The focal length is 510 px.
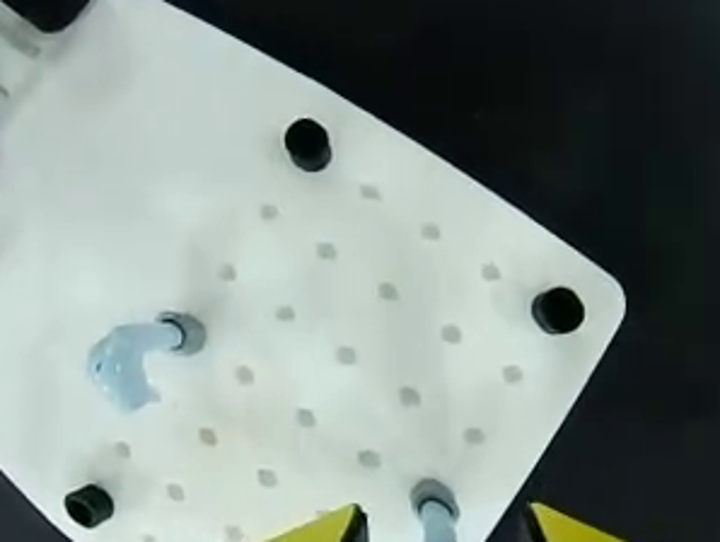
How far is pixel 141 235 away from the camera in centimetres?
13.9

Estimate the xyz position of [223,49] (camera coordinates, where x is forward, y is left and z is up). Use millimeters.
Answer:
(148, 45, 70)

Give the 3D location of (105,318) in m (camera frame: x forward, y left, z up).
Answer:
(0.136, 0.075, -0.012)

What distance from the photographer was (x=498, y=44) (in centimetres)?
15.0

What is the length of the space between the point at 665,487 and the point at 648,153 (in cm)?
10.8

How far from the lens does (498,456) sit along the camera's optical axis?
12.6 centimetres

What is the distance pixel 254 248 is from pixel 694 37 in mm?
174

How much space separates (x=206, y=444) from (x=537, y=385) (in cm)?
9.2

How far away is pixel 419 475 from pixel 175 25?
159mm

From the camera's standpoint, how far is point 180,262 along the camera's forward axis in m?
0.138

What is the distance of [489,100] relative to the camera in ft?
0.483

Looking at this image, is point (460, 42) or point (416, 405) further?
point (460, 42)

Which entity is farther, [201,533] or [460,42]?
[460,42]

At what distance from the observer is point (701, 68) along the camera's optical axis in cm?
14.8

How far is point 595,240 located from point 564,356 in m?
0.037

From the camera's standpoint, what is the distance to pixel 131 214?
14.1 cm

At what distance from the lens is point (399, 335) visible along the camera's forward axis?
0.434 feet

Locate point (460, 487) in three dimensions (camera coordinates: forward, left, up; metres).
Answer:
(0.125, -0.025, -0.057)

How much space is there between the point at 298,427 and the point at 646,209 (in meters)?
0.121

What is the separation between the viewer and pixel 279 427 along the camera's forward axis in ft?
0.426
